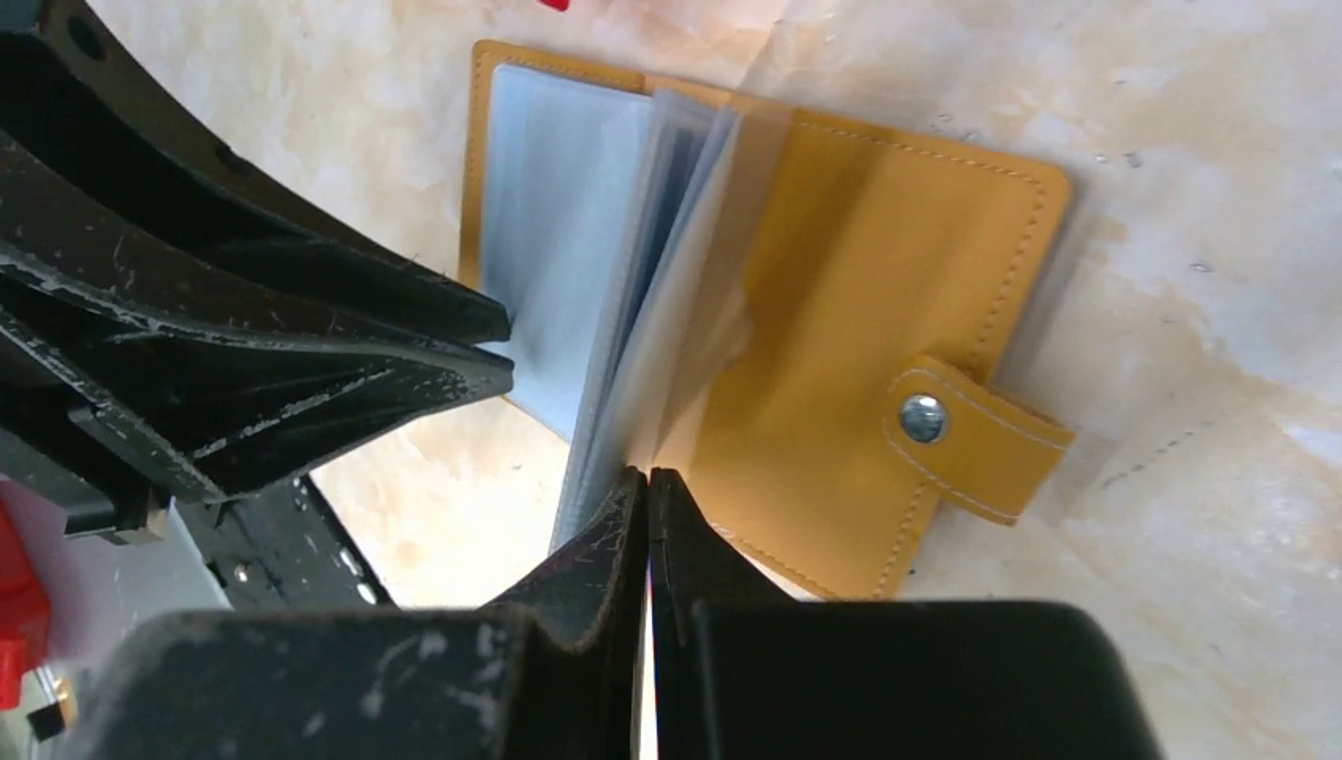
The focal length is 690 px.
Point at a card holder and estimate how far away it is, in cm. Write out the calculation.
Pixel: (906, 225)
Opposite edges: (746, 254), (1052, 466)
Size in pixels = √((1052 - 746)² + (466 - 254)²) = 372 px
True size ≈ 7.9 cm
Distance from the camera = focal length · true size / size in pixels = 690 · 7.9 / 372 = 14.7 cm
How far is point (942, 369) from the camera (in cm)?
13.3
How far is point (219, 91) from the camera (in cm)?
29.7
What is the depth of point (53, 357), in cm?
12.0
